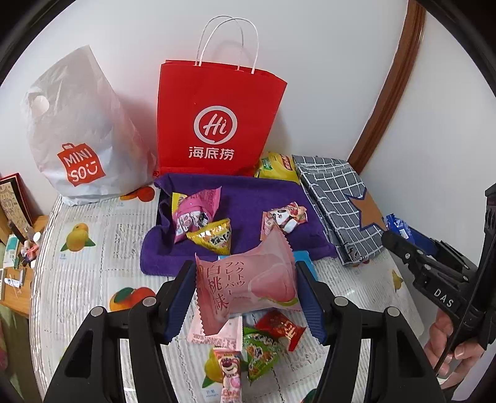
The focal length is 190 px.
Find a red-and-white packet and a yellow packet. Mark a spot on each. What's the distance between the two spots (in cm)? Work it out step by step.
Red-and-white packet: at (287, 219), depth ~ 34.5 cm
Yellow packet: at (214, 237), depth ~ 28.6 cm
Gap across the image ~ 12.7 cm
Depth gap = 34.5 - 28.6 = 5.9 cm
Total distance = sqrt(gap across the image**2 + depth gap**2) = sqrt(12.7**2 + 5.9**2) = 14.0 cm
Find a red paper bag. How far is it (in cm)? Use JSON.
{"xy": [217, 124], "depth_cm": 33.3}
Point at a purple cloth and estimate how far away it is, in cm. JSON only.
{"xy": [257, 198], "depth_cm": 44.7}
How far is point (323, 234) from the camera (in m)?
0.377
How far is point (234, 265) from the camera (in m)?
0.109
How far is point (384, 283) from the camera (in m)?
0.370
